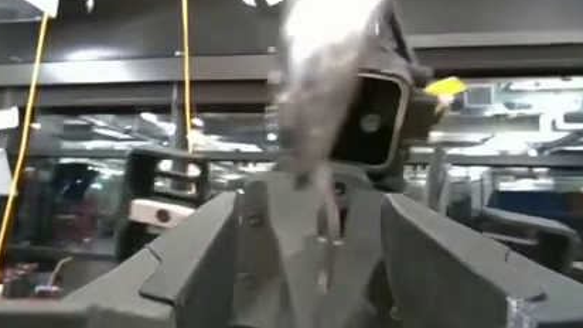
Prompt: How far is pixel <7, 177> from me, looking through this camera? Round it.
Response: Estimated at 132 inches.

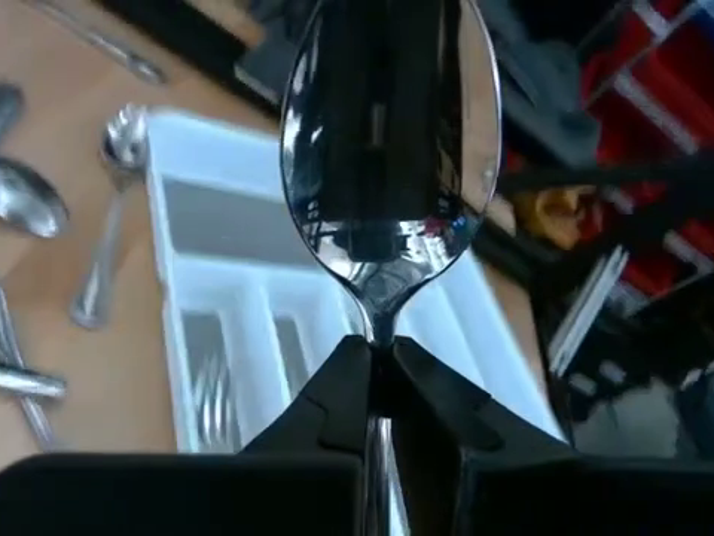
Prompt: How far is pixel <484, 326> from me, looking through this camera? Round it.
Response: Estimated at 18 inches.

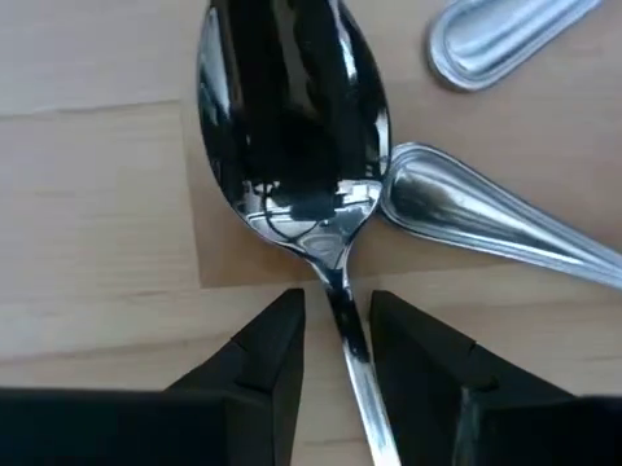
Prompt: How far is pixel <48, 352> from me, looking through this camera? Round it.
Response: Estimated at 4 inches.

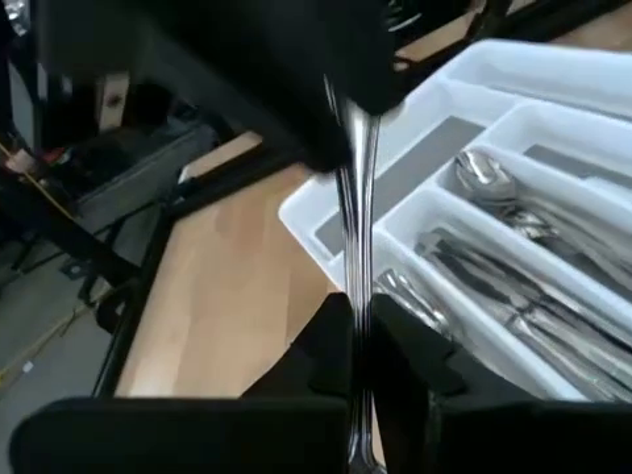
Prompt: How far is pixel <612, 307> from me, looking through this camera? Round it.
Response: Estimated at 10 inches.

